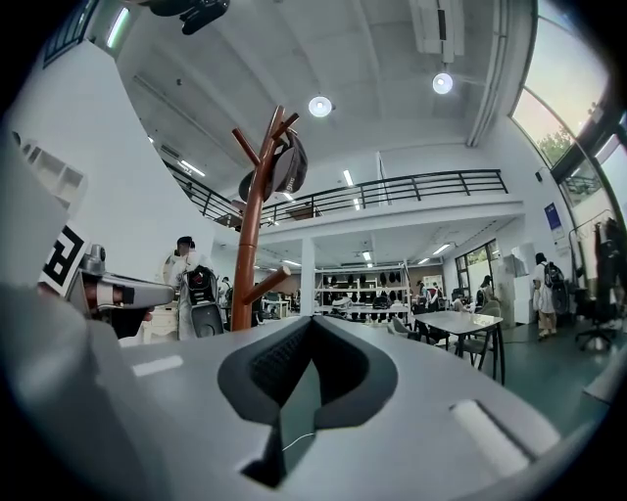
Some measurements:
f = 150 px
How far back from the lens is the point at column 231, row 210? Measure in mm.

4237

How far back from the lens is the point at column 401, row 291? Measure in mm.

2877

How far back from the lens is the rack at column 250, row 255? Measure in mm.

244

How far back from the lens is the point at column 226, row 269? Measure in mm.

4133

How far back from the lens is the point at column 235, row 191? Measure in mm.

6013

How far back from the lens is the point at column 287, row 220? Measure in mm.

4328

